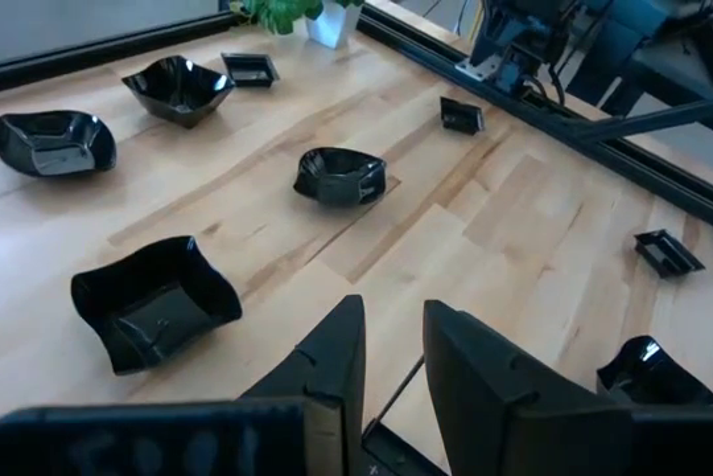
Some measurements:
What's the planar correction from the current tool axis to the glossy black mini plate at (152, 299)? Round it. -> 7 inches left, 4 inches down
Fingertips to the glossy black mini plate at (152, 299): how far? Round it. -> approx. 11 inches
